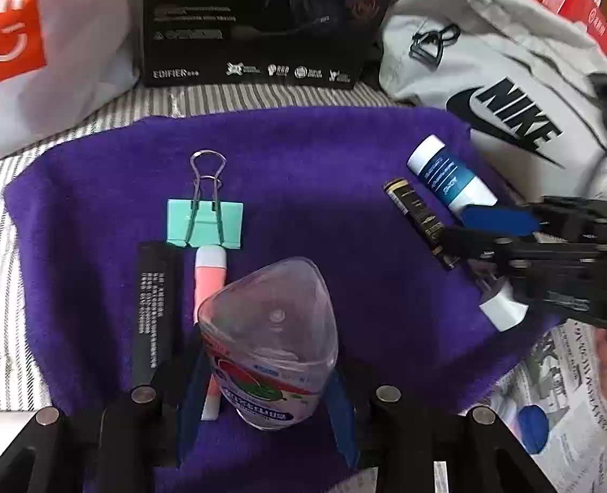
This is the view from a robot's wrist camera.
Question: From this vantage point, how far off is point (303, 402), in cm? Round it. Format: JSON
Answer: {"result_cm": 9}

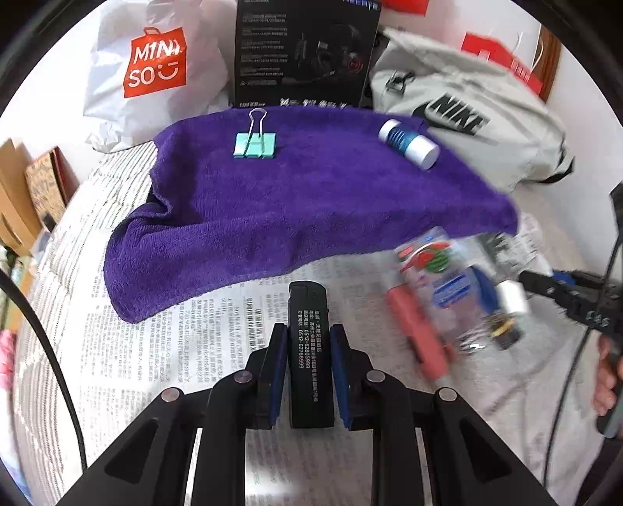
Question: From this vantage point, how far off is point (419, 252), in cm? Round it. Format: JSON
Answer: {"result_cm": 13}

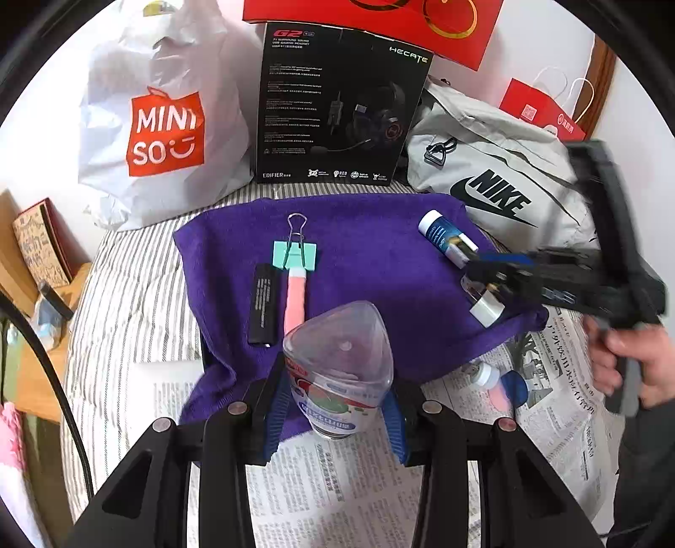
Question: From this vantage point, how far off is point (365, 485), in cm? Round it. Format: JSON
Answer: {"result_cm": 15}

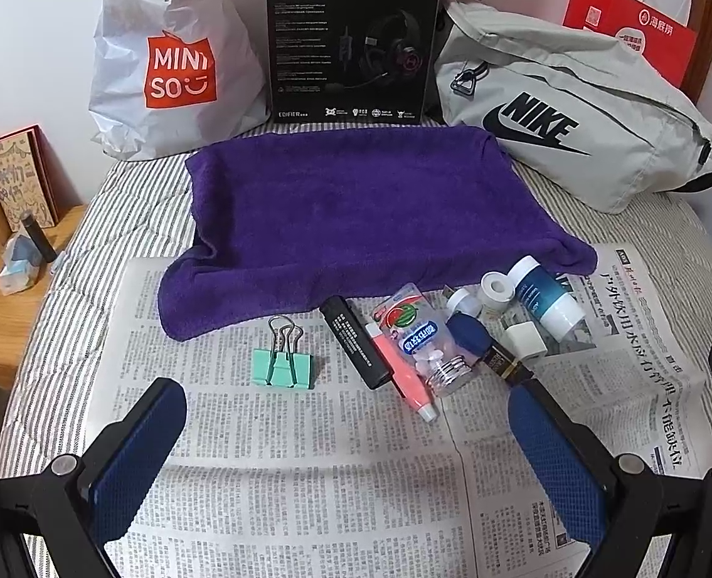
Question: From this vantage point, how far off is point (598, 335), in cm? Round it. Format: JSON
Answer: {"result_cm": 30}

